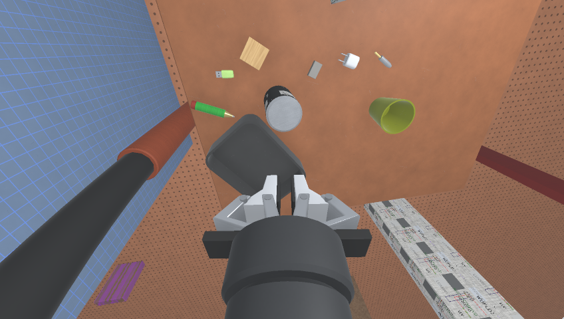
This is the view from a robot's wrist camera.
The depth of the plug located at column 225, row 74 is 42.4cm.
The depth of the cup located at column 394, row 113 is 49.4cm.
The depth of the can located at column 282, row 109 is 35.9cm.
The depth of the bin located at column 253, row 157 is 53.0cm.
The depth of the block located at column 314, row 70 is 43.8cm.
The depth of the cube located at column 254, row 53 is 38.4cm.
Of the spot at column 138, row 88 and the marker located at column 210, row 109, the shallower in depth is the marker located at column 210, row 109.
